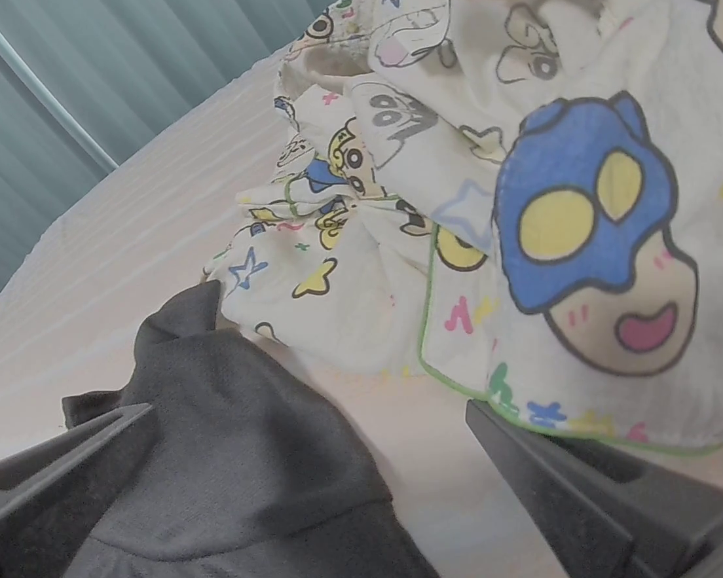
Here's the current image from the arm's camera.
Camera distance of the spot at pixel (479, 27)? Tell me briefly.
Roughly 8.7 cm from the viewpoint.
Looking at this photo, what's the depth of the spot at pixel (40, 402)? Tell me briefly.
Roughly 21.3 cm.
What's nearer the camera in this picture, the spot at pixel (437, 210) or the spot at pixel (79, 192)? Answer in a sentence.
It looks like the spot at pixel (437, 210) is nearer.
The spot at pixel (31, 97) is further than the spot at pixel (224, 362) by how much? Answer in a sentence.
That's about 71.2 cm.
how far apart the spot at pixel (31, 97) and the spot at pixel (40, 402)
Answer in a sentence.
The distance is about 150.1 cm.
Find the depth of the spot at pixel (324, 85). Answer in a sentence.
It's roughly 16.6 cm from the lens.
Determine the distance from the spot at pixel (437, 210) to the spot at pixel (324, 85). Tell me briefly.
Close to 12.1 cm.
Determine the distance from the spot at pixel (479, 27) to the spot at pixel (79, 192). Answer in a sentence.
The distance is about 178.2 cm.
